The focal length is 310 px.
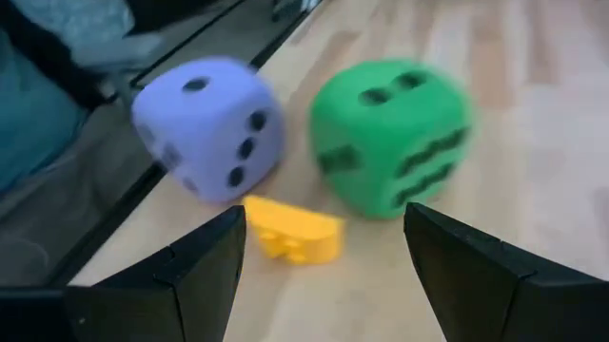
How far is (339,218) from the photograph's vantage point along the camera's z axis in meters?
0.222

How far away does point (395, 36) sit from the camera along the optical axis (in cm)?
40.6

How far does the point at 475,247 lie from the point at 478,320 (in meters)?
0.017

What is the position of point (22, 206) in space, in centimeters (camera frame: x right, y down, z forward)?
(-41.3, 5.4, 45.6)

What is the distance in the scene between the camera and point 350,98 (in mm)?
186

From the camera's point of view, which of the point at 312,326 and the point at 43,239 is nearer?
the point at 312,326

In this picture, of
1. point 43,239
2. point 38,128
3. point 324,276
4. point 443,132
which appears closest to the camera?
point 443,132

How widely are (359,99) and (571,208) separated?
6.53 inches

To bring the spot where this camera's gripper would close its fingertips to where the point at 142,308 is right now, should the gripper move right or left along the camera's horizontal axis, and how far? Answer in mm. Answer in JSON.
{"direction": "left", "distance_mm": 36}

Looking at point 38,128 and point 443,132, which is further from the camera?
point 38,128

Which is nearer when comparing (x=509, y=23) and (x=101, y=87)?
(x=509, y=23)

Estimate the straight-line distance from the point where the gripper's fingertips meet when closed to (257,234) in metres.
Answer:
0.092

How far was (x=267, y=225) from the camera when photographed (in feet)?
0.601

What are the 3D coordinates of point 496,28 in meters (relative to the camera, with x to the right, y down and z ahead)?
(0.247, -0.180, 0.394)

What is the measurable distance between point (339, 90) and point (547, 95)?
0.764 feet

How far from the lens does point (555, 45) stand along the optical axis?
352 millimetres

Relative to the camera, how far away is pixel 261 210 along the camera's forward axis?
0.621ft

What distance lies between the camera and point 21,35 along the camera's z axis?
64.1 cm

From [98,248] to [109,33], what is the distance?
2620mm

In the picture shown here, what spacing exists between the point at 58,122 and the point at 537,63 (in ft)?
2.325

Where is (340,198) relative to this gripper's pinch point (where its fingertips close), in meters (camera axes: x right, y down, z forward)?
(0.017, 0.002, 0.122)

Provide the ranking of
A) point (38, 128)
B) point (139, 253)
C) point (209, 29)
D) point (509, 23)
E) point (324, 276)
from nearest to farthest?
point (324, 276)
point (139, 253)
point (509, 23)
point (38, 128)
point (209, 29)

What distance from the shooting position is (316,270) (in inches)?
7.81

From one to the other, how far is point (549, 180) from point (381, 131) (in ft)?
0.503

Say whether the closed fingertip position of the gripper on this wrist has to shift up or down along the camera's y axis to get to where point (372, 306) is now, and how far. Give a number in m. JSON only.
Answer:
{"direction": "down", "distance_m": 0.061}

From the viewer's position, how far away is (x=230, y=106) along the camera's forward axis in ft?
0.648

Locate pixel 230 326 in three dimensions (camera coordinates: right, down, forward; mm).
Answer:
(-42, 91, 180)
